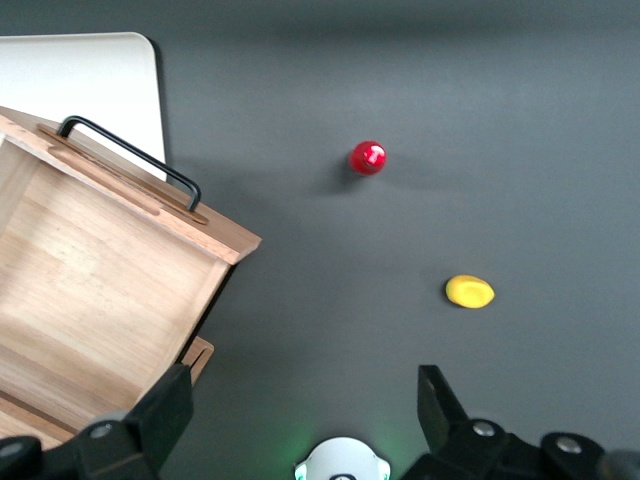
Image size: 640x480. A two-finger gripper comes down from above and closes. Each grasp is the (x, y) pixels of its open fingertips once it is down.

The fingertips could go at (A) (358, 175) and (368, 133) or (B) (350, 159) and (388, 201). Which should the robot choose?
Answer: A

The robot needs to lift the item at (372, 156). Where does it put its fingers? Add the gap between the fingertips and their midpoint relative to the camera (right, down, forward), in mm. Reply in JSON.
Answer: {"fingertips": [[362, 178], [376, 132]], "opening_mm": 65, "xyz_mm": [61, -115, 522]}

